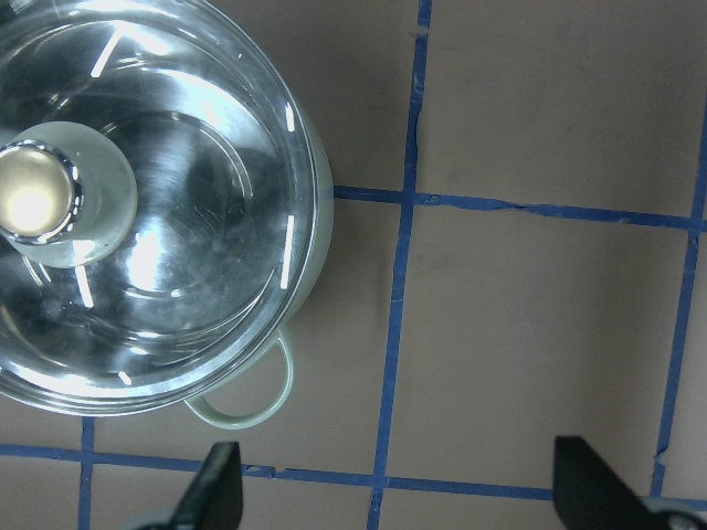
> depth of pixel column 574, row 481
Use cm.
13.1 centimetres
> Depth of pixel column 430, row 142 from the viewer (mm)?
404 millimetres
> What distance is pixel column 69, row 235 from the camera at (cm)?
22.2 centimetres
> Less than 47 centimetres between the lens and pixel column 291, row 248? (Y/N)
Y
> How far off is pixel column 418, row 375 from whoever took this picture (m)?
0.419 metres
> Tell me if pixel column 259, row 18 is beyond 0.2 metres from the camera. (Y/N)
Y
